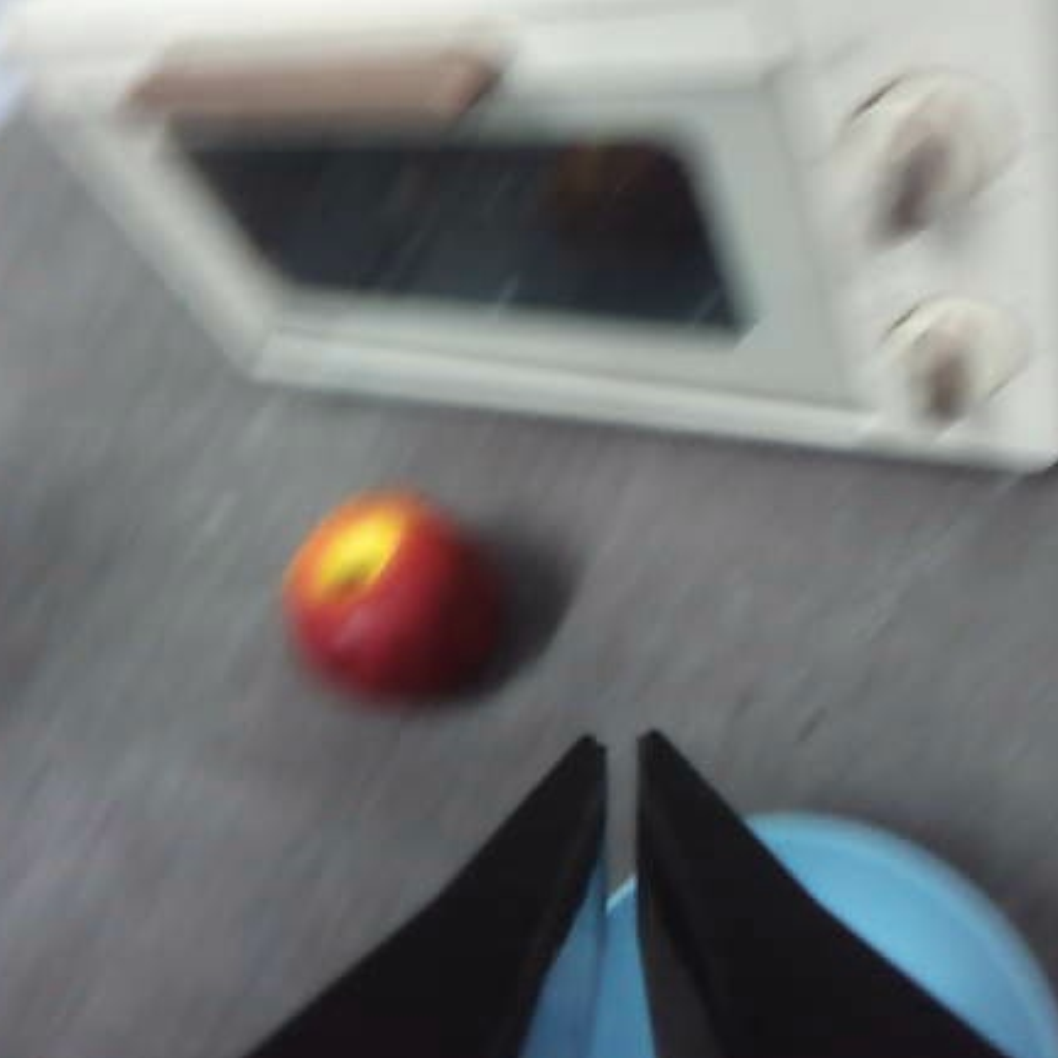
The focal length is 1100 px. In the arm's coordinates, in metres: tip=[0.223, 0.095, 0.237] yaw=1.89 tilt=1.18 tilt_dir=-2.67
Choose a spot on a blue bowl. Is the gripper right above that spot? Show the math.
Blue bowl: at (929, 924)
Going straight down, the gripper lands: below the image
Error right in the image ~ 0.021 m
Error up in the image ~ 0.055 m
Image right, in the arm's axes = (cos(yaw), sin(yaw)) = (cos(1.89), sin(1.89)) = (-0.314, 0.949)
Image up, in the arm's axes = (-sin(yaw), cos(yaw)) = (-0.949, -0.314)
Move = error right * image right + error up * image up = 0.021 * (-0.314, 0.949) + 0.055 * (-0.949, -0.314) = (-0.059, 0.003) m
New position = tip + move = (0.223, 0.095) + (-0.059, 0.003) = (0.164, 0.098) m
Distance to move = sqrt((-0.059)**2 + 0.003**2) = 0.059 m
Lined up (within 0.02 m)? 0.059 >= 0.02, so no
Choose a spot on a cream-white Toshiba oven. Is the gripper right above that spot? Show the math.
Cream-white Toshiba oven: at (597, 185)
Going straight down, the gripper lands: below the image
Error right in the image ~ -0.029 m
Error up in the image ~ 0.249 m
Image right, in the arm's axes = (cos(yaw), sin(yaw)) = (cos(1.89), sin(1.89)) = (-0.314, 0.949)
Image up, in the arm's axes = (-sin(yaw), cos(yaw)) = (-0.949, -0.314)
Move = error right * image right + error up * image up = -0.029 * (-0.314, 0.949) + 0.249 * (-0.949, -0.314) = (-0.227, -0.106) m
New position = tip + move = (0.223, 0.095) + (-0.227, -0.106) = (-0.004, -0.011) m
Distance to move = sqrt((-0.227)**2 + (-0.106)**2) = 0.251 m
Lined up (within 0.02 m)? 0.251 >= 0.02, so no
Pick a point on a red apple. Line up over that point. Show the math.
Red apple: at (386, 595)
Going straight down, the gripper lands: below the image
Error right in the image ~ -0.128 m
Error up in the image ~ 0.169 m
Image right, in the arm's axes = (cos(yaw), sin(yaw)) = (cos(1.89), sin(1.89)) = (-0.314, 0.949)
Image up, in the arm's axes = (-sin(yaw), cos(yaw)) = (-0.949, -0.314)
Move = error right * image right + error up * image up = -0.128 * (-0.314, 0.949) + 0.169 * (-0.949, -0.314) = (-0.120, -0.175) m
New position = tip + move = (0.223, 0.095) + (-0.120, -0.175) = (0.103, -0.080) m
Distance to move = sqrt((-0.120)**2 + (-0.175)**2) = 0.212 m
Lined up before the move (within 0.02 m)? 0.212 >= 0.02, so no
